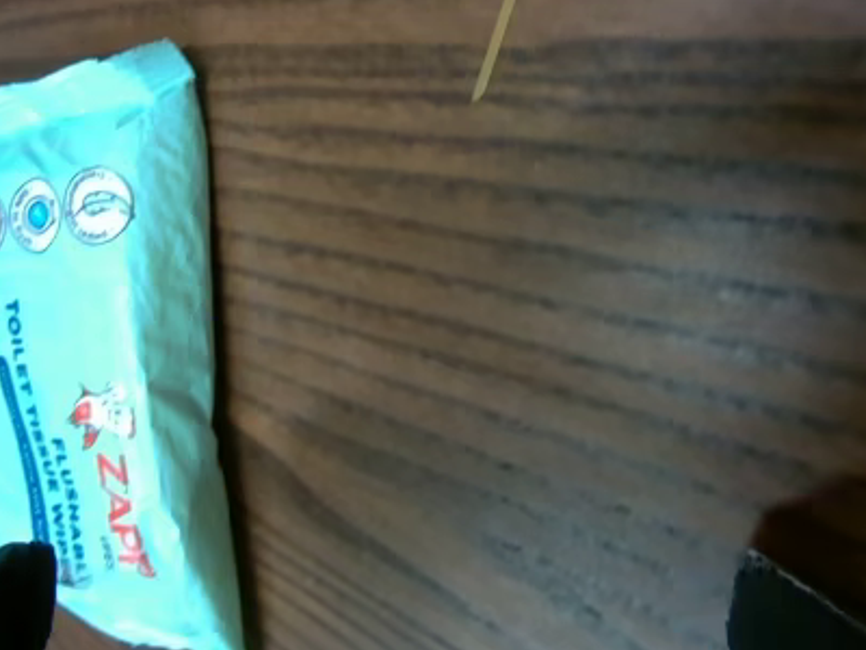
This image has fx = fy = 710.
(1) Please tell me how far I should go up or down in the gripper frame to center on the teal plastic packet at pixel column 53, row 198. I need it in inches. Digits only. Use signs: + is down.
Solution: -1.5
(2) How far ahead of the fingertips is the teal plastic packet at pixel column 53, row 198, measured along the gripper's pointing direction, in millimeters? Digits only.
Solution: 61
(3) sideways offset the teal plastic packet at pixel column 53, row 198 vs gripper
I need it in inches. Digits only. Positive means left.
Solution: 2.6
